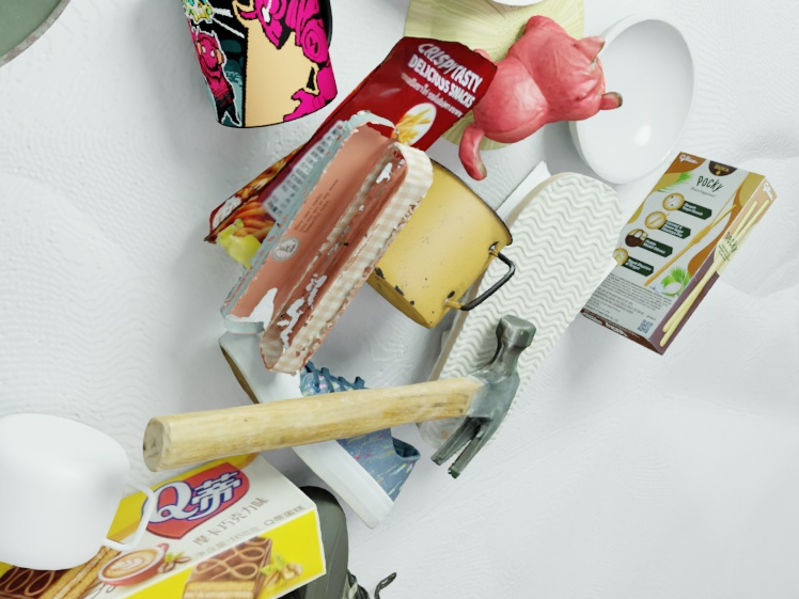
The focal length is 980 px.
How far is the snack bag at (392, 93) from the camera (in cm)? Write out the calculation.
Edges: (233, 258), (465, 48)
True span parallel to the image plane ≈ 21.0 cm
Span in pixels = √((465 - 233)² + (258 - 48)²) = 313 px
Distance = focal length · true span / span in pixels = 980 · 21.0 / 313 = 65.8 cm
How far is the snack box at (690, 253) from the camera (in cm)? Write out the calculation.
Edges: (734, 167), (616, 332)
True span parallel to the image plane ≈ 19.0 cm
Span in pixels = √((734 - 616)² + (332 - 167)²) = 203 px
Distance = focal length · true span / span in pixels = 980 · 19.0 / 203 = 91.7 cm
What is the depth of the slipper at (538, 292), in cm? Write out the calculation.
Edges: (611, 187), (423, 448)
True span parallel to the image plane ≈ 27.2 cm
Span in pixels = √((611 - 423)² + (448 - 187)²) = 322 px
Distance = focal length · true span / span in pixels = 980 · 27.2 / 322 = 82.8 cm
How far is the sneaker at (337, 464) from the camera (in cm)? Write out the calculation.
Edges: (226, 324), (393, 505)
True span parallel to the image plane ≈ 18.9 cm
Span in pixels = √((393 - 226)² + (505 - 324)²) = 246 px
Distance = focal length · true span / span in pixels = 980 · 18.9 / 246 = 75.3 cm
